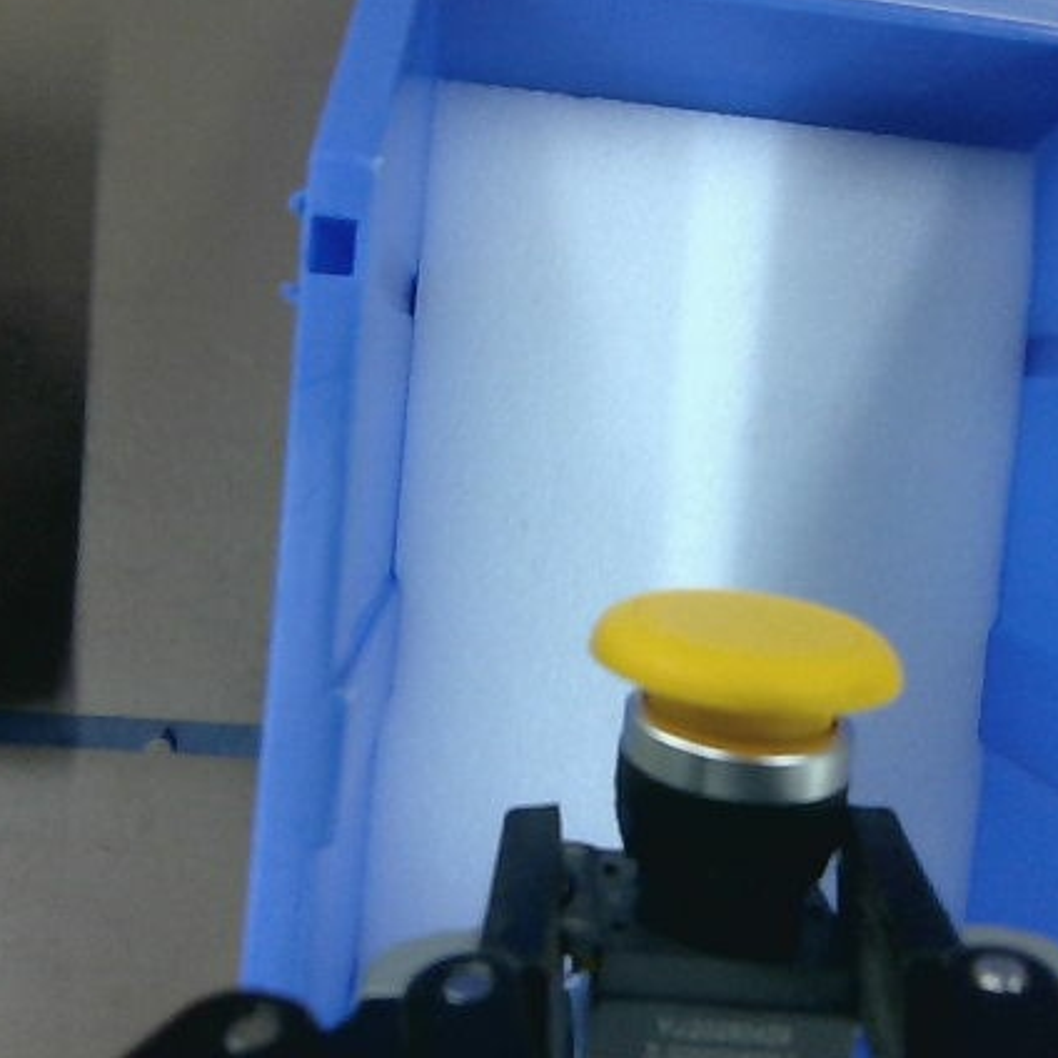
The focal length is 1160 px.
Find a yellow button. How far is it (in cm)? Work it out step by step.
Pixel: (749, 672)
Edges: (603, 662), (902, 683)
Apparent size = sqrt((902 - 603)^2 + (683 - 662)^2) = 300 px
True size ≈ 4.0 cm
Depth = focal length * true size / apparent size = 1160 * 4.0 / 300 = 15.5 cm
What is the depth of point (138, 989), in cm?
34.9
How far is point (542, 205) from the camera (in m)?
0.320
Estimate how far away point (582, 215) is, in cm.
32.1
